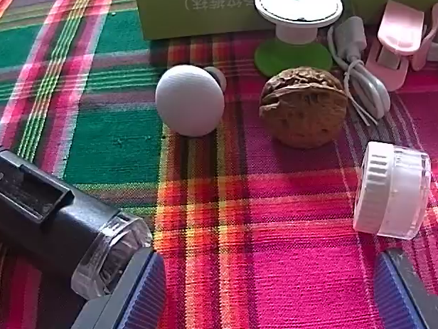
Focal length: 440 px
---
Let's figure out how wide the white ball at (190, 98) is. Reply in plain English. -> From the image, the width of the white ball at (190, 98) is estimated at 2.4 centimetres.
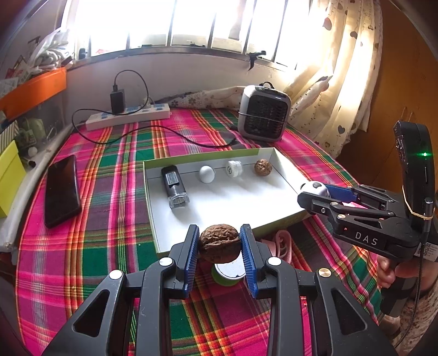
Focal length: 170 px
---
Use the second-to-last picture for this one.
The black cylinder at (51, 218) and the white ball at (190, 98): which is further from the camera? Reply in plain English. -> Checking the black cylinder at (51, 218) against the white ball at (190, 98), the farther from the camera turns out to be the white ball.
